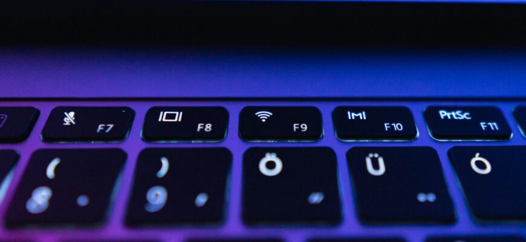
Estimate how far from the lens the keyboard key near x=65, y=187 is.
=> 2.7 inches
